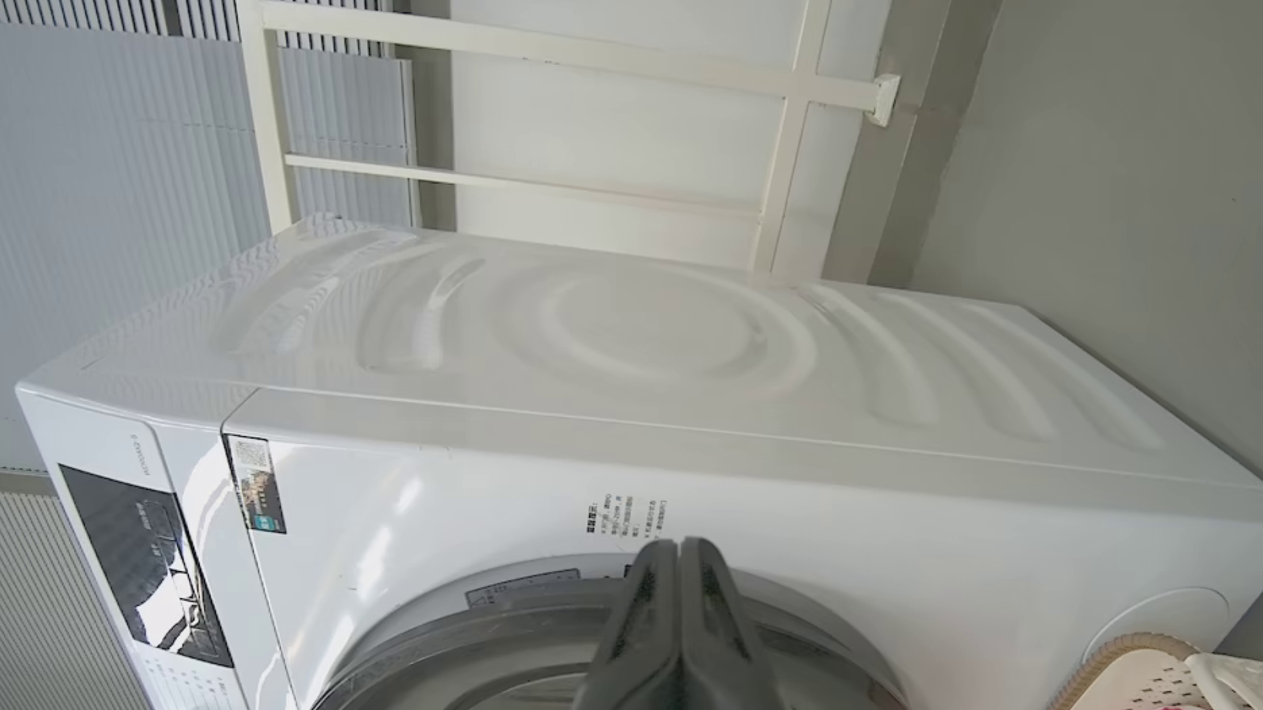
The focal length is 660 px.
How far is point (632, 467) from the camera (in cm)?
40.3
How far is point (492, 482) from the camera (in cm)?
40.9
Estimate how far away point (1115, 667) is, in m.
0.454
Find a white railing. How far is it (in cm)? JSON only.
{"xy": [794, 83], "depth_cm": 104.7}
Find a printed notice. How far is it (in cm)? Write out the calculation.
Pixel: (626, 514)
Opposite edges: (587, 514), (666, 517)
Size in pixels = √((666 - 587)² + (517 - 514)²) = 79 px
Physical size ≈ 5.1 cm
Distance = focal length · physical size / size in pixels = 660 · 5.1 / 79 = 42.6 cm
